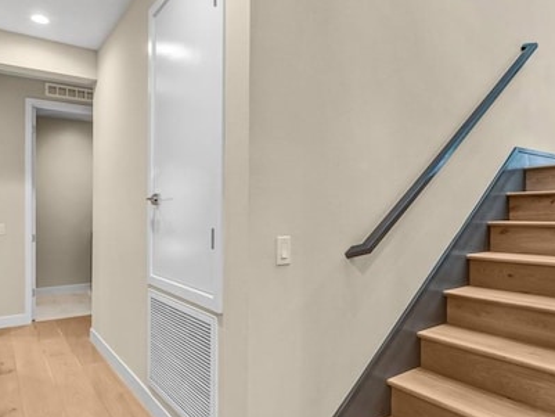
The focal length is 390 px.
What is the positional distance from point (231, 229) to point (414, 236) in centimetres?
115

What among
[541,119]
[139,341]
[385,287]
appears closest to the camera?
[385,287]

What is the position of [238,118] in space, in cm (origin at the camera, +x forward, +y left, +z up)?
(164, 17, 38)

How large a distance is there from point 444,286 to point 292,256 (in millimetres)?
1201

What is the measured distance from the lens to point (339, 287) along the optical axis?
1.89 m

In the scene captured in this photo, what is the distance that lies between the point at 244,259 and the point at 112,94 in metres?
2.35

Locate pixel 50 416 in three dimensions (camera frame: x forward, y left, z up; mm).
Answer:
(2227, 1425, -1304)

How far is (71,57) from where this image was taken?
3430mm

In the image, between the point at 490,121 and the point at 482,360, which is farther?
the point at 490,121

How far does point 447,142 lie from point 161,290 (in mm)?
1956

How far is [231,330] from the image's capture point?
167 cm

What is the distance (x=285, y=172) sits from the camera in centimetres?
170

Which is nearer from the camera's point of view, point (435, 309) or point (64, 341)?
point (435, 309)

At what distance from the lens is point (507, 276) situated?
2.47 m

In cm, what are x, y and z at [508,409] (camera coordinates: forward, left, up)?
(184, -101, -89)

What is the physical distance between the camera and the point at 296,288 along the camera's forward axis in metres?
1.73

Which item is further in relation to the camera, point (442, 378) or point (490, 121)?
point (490, 121)

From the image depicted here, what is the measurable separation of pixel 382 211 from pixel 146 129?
1.60 metres

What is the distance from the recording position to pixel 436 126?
2437mm

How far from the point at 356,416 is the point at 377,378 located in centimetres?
22

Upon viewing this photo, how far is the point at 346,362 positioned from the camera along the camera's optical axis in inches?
76.0

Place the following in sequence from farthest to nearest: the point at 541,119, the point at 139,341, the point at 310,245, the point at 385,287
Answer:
the point at 541,119 → the point at 139,341 → the point at 385,287 → the point at 310,245

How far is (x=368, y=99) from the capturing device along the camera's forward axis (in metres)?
2.04
